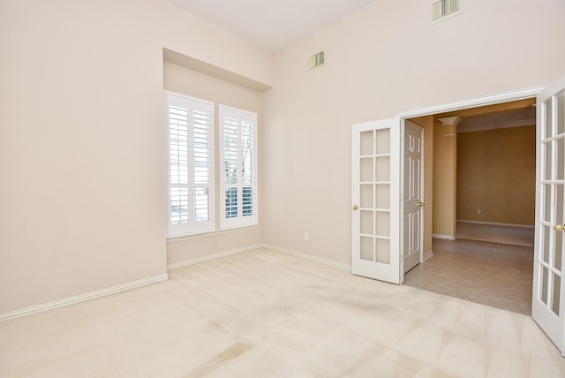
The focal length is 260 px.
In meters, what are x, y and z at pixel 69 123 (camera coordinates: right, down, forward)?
(-2.33, -0.72, 2.89)

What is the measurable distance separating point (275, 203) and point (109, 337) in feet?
10.7

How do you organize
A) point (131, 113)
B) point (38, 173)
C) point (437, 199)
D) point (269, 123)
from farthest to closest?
point (437, 199), point (269, 123), point (131, 113), point (38, 173)

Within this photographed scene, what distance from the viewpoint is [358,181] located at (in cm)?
374

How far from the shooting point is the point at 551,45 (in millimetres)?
2441

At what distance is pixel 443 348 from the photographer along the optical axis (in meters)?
2.10

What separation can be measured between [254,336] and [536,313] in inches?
103

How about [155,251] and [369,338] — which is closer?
[369,338]

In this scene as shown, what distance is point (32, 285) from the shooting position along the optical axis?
2699mm

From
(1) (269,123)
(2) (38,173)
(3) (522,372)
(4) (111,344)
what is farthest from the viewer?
(1) (269,123)

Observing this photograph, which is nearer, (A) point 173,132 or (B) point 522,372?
(B) point 522,372

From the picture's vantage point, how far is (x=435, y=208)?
20.6ft

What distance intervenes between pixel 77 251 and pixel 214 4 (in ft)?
11.7

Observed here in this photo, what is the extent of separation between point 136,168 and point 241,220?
2.13 m

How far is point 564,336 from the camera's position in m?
1.97

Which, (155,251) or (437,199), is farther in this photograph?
(437,199)

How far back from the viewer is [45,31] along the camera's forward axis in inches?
108

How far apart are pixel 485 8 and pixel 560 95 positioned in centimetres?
120

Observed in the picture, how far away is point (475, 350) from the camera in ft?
6.81

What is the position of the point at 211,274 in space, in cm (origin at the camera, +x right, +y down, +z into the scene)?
(-103, 123, 383)

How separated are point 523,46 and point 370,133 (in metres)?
1.70

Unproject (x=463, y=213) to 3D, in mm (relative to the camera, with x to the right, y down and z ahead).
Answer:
(5997, 803, 8758)

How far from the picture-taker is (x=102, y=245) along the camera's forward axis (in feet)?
10.3
